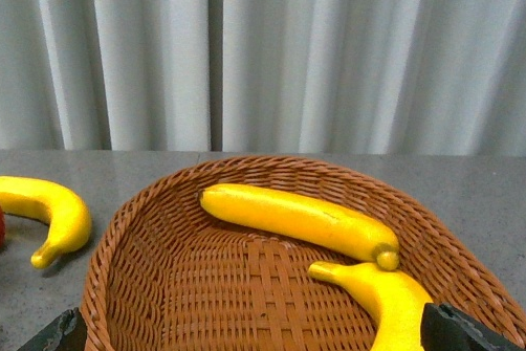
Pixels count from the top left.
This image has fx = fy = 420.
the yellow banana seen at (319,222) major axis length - 6.9 inches
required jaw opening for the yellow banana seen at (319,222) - 1.5 inches
